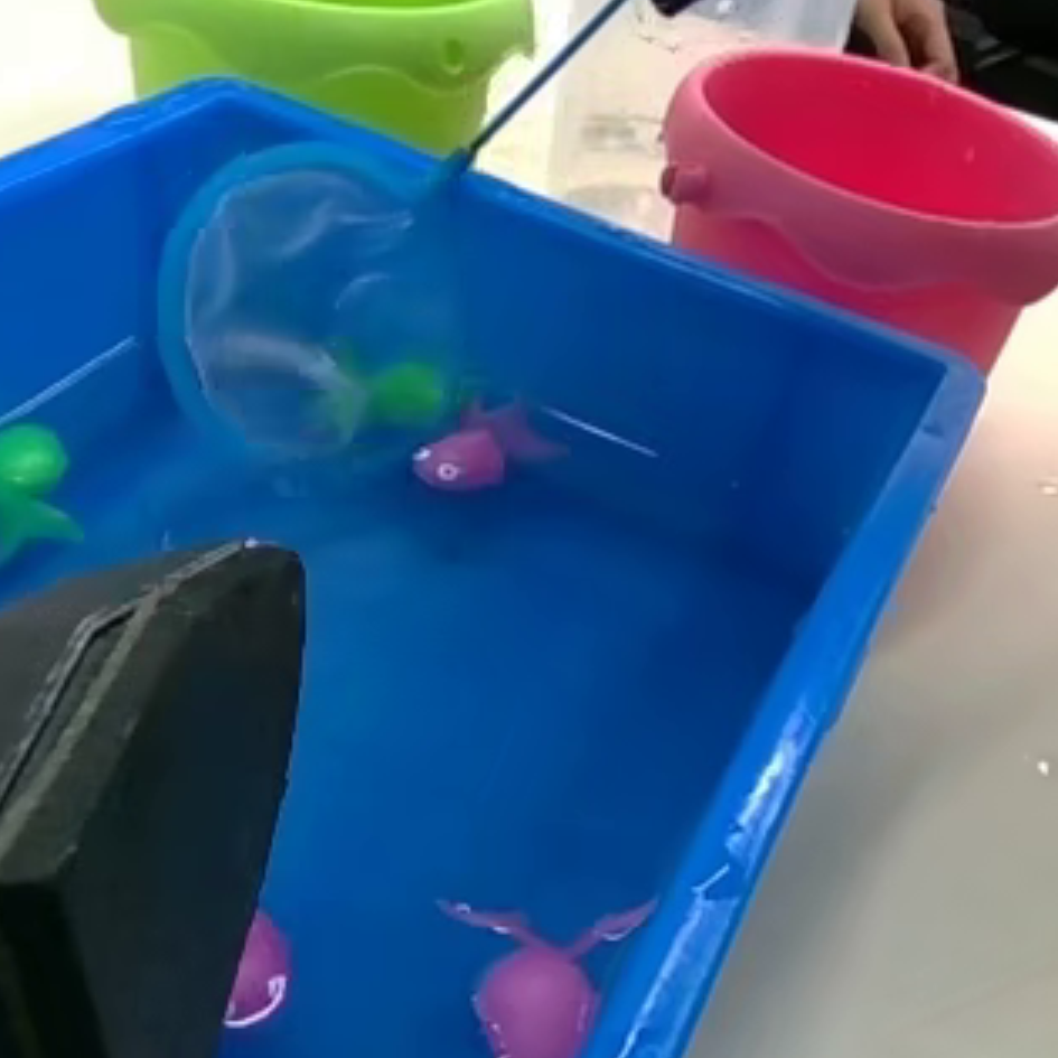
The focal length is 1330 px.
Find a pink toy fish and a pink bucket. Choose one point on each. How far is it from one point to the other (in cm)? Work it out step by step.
Pink toy fish: at (478, 455), depth ≈ 31.8 cm
Pink bucket: at (918, 240), depth ≈ 30.3 cm
Offset across the image ≈ 11.3 cm
Depth offset = 31.8 - 30.3 = 1.5 cm
Distance = √(offset across the image² + depth offset²) = √(11.3² + 1.5²) = 11.4 cm
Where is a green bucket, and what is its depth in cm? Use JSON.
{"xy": [253, 11], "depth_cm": 31.4}
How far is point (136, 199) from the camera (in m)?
0.282
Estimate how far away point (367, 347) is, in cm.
31.1
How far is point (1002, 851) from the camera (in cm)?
28.9
